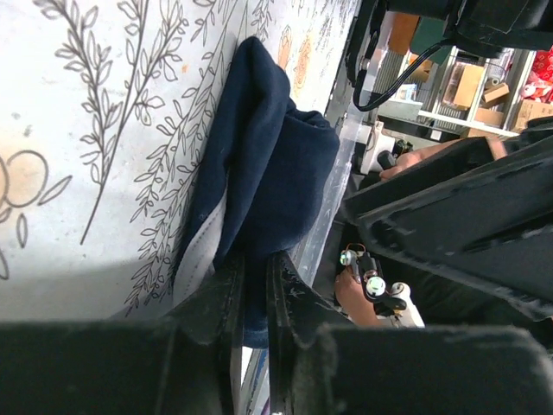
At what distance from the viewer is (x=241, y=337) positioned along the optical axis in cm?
10.8

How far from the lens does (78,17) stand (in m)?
0.055

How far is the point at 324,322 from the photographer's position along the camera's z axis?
77 millimetres

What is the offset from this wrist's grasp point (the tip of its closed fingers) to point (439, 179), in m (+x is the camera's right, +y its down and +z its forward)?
(0.085, -0.034, 0.032)

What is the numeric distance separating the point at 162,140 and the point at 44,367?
0.065 m

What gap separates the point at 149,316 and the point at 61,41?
80 mm

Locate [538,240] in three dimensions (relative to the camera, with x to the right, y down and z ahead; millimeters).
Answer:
(88, 11, 126)

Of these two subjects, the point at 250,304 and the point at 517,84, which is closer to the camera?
the point at 250,304

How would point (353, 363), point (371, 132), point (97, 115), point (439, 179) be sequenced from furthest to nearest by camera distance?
point (371, 132) > point (439, 179) > point (97, 115) > point (353, 363)

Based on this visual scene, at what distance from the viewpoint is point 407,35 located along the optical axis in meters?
0.827

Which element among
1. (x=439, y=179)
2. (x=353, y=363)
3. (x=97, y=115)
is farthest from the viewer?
(x=439, y=179)

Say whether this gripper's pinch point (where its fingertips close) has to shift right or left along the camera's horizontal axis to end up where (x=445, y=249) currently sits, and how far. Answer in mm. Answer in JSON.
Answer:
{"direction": "right", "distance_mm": 65}

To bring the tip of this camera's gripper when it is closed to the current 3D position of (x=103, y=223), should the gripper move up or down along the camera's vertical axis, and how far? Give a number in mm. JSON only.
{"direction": "up", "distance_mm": 17}

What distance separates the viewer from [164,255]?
0.107 m

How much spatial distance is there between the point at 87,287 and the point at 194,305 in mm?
24

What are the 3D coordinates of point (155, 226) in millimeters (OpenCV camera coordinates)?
(-32, 5, 96)

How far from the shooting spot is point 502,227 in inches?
4.97

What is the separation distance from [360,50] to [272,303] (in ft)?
0.944

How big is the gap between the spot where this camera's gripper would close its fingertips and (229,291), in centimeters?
5.3

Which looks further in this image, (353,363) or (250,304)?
(250,304)

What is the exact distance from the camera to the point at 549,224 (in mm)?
121

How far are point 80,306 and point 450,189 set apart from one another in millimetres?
114

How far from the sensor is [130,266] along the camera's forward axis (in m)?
0.090

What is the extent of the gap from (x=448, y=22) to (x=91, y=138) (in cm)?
36.9

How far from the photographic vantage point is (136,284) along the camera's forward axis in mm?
97

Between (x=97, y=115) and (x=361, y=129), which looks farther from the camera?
(x=361, y=129)

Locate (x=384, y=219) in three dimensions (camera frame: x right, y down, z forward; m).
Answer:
(0.037, 0.004, 0.130)
